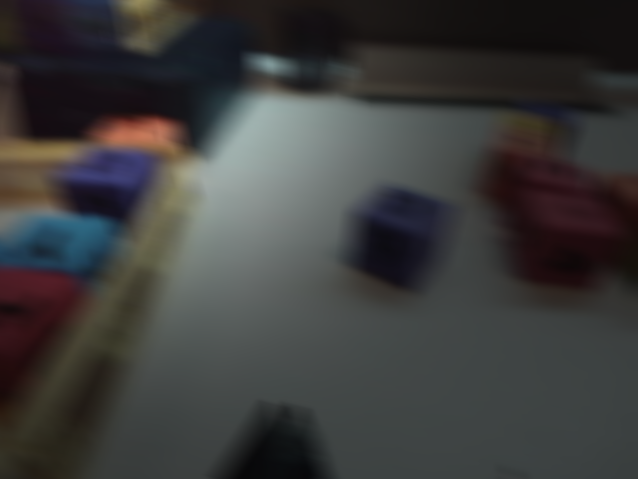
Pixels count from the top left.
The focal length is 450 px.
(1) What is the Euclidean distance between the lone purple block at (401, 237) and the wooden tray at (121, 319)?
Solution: 17.1 cm
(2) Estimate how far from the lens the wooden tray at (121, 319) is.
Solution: 24.8 cm
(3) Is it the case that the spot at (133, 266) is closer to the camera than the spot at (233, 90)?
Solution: yes
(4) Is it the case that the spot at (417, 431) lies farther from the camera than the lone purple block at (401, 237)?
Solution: no
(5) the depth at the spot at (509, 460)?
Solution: 21.6 cm
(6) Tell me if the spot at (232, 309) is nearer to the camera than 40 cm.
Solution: yes
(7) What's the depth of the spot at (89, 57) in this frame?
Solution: 41.9 cm
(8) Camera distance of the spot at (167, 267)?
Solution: 31.6 cm
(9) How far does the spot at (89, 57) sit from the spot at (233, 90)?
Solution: 15.8 cm
